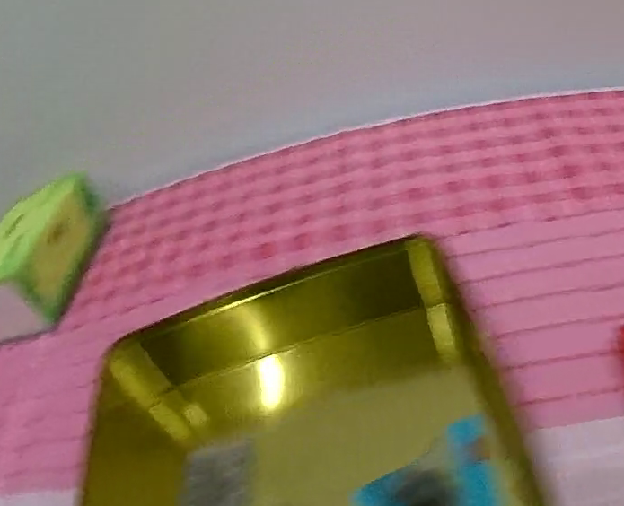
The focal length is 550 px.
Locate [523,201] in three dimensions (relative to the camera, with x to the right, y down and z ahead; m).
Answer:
(0.124, -0.035, 0.314)

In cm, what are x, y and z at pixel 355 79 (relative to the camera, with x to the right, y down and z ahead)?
(3.1, -13.9, 42.4)

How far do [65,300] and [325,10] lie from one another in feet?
0.956

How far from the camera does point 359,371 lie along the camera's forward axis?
0.255 m

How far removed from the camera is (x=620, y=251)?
260mm

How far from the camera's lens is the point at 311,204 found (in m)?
0.385

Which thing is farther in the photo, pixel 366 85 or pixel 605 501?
pixel 366 85

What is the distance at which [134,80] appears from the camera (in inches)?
17.10

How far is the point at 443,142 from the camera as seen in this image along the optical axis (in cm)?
39.2

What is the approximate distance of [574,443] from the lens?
192mm

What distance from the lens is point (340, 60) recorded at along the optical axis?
41.5cm

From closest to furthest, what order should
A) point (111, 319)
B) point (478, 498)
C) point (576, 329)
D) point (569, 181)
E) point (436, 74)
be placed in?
point (478, 498) → point (576, 329) → point (569, 181) → point (111, 319) → point (436, 74)

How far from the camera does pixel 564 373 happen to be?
8.59 inches

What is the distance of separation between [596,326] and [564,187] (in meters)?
0.112

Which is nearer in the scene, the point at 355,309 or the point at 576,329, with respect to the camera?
the point at 576,329

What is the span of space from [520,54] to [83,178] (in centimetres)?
36.8

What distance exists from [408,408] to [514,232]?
0.412 feet

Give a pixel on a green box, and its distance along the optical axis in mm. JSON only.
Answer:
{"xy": [30, 248], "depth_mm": 378}
